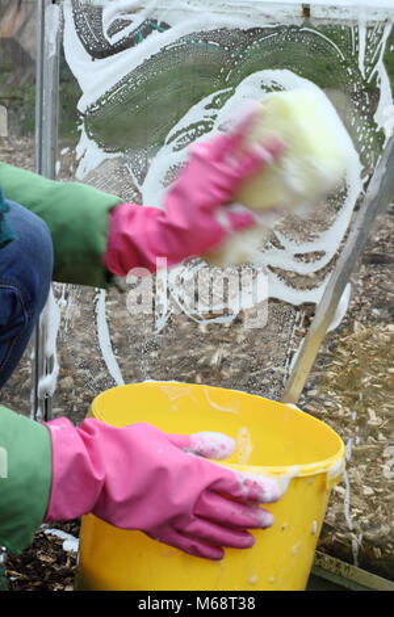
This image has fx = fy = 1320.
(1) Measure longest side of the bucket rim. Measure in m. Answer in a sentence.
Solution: The span of the bucket rim along its longest direction is 0.30 m.
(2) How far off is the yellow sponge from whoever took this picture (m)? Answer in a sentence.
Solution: The camera sees the yellow sponge at a depth of 1.46 m.
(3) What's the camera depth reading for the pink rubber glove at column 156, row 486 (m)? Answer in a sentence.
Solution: The depth at the pink rubber glove at column 156, row 486 is 1.43 m.
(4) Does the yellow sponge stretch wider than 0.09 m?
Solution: Yes
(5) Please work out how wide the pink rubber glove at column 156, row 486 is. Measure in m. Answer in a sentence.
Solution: Measured across, the pink rubber glove at column 156, row 486 comes to 0.11 m.
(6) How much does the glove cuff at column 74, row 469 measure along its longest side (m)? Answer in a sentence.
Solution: The maximum extent of the glove cuff at column 74, row 469 is roughly 0.10 m.
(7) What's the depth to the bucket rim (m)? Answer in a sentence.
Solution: The bucket rim appears at a camera distance of 1.53 m.
